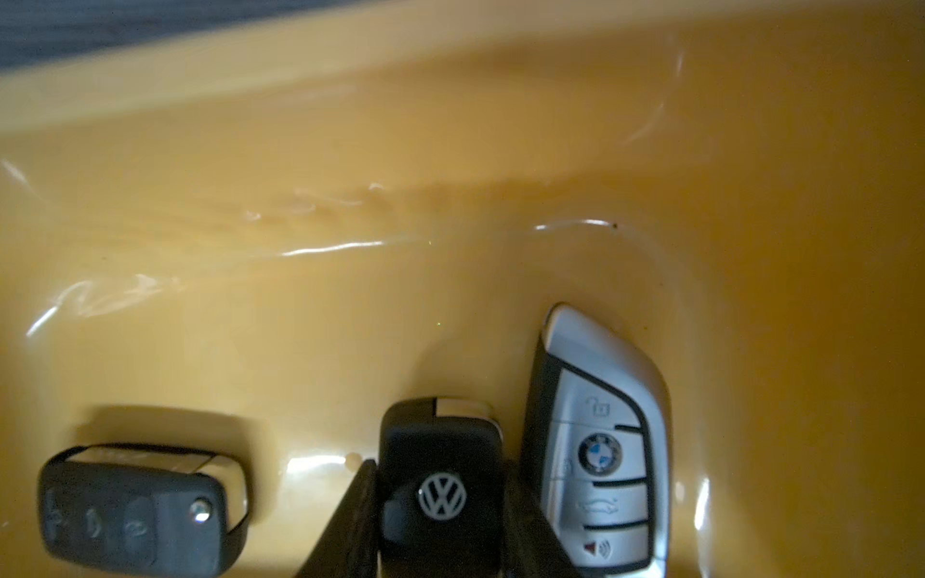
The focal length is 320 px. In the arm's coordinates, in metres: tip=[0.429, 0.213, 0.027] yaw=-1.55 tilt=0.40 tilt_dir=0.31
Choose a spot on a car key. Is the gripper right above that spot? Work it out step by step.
Car key: at (443, 440)
Going straight down, the gripper lands at: (450, 475)
Offset right in the picture ≈ 0.000 m
Offset up in the picture ≈ 0.019 m
Picture right, in the arm's axes = (cos(yaw), sin(yaw)) = (cos(-1.55), sin(-1.55)) = (0.021, -1.000)
Picture up, in the arm's axes = (-sin(yaw), cos(yaw)) = (1.000, 0.021)
Move = offset right × picture right + offset up × picture up = 0.000 × (0.021, -1.000) + 0.019 × (1.000, 0.021) = (0.019, 0.000) m
Goal = tip + move = (0.429, 0.213) + (0.019, 0.000) = (0.448, 0.213) m
Distance to move = √(0.019² + 0.000²) = 0.019 m
Lined up (within 0.02 m)? 0.019 < 0.02, so yes
